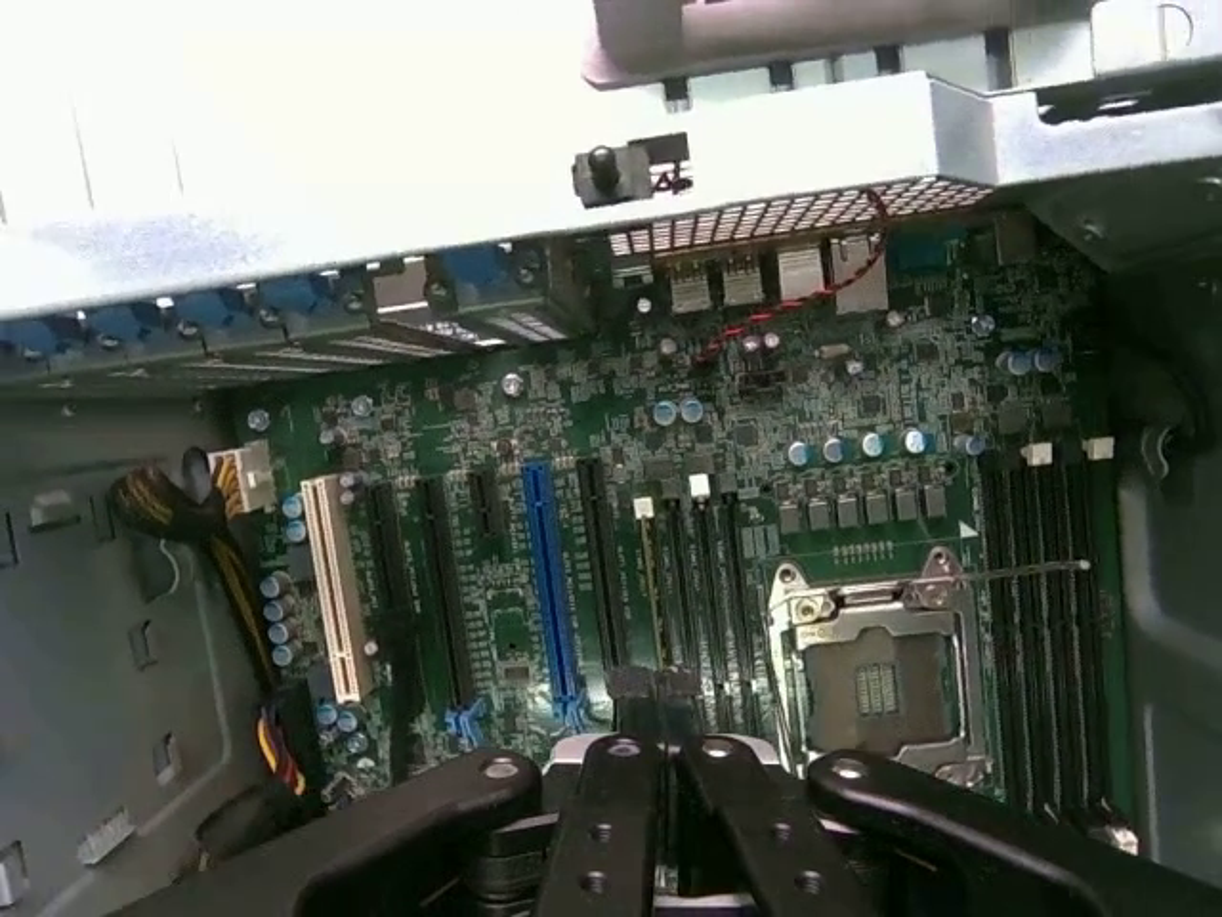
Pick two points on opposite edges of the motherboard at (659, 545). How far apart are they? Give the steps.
True span ≈ 32.0 cm
Opposite edges: (266, 577), (1113, 509)
Apparent span = √((1113 − 266)² + (577 − 509)²) = 850 px
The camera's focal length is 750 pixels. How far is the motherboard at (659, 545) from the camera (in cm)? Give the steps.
Depth = focal length × true span / apparent span = 750 × 32.0 / 850 = 28.2 cm
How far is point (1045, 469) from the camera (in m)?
0.268
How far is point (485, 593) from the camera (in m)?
0.293
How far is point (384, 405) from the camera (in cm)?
28.9
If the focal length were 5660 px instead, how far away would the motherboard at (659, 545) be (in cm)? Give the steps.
Depth = focal length × true span / apparent span = 5660 × 32.0 / 850 = 213.1 cm
